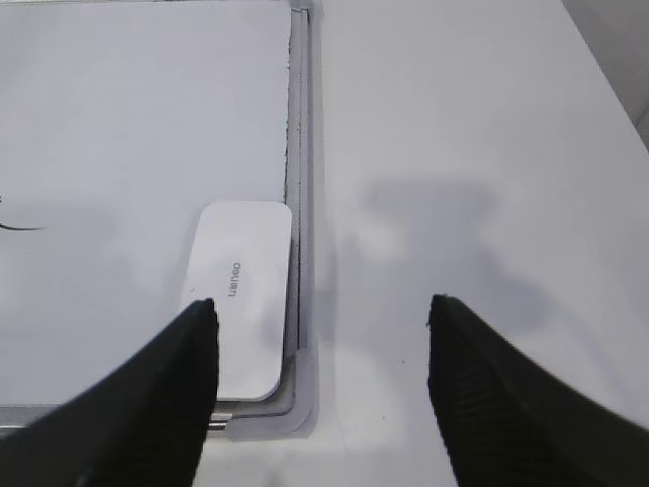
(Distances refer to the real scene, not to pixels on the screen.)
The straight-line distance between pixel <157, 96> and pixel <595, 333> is 39.5 cm.
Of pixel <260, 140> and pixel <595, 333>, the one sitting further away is pixel <260, 140>.
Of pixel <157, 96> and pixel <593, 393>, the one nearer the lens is pixel <593, 393>.
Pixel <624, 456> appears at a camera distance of 6.1 cm.
